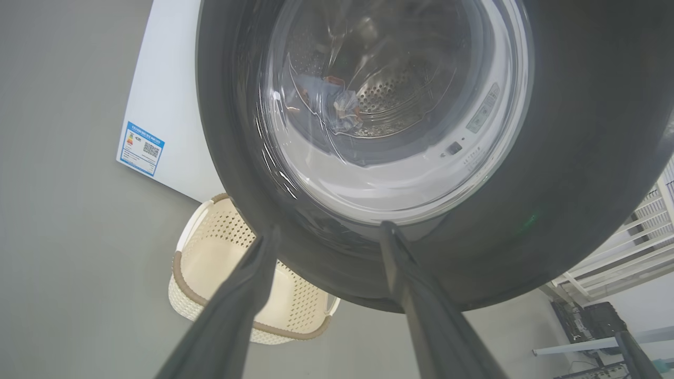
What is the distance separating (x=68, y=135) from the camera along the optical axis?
498 mm

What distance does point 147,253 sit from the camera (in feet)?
1.577

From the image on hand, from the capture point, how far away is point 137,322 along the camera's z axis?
414 millimetres

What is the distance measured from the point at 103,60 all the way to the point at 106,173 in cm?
37.8

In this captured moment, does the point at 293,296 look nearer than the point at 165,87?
No

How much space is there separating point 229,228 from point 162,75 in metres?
0.321

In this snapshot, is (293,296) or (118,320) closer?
(118,320)

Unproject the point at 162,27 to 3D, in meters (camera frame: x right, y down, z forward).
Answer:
(-0.251, -0.250, 0.347)

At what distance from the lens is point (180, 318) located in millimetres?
456

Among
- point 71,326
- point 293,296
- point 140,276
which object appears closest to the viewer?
point 71,326

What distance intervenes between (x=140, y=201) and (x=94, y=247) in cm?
12.4

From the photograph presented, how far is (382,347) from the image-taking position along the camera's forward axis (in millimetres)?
724

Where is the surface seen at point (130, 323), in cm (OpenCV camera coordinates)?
(-34.4, 19.9, 40.6)

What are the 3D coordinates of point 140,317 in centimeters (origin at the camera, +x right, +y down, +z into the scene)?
(-33.8, 19.3, 42.0)

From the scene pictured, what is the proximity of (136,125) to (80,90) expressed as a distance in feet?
0.956

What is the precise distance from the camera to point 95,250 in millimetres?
429

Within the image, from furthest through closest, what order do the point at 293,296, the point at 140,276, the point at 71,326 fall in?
the point at 293,296 > the point at 140,276 > the point at 71,326

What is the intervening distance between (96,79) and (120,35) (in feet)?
0.779

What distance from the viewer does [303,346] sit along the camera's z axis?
22.78 inches

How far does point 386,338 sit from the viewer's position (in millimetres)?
755

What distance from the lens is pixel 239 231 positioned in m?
0.586

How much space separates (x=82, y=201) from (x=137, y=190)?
9.4 cm

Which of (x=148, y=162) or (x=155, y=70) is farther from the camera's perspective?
(x=148, y=162)
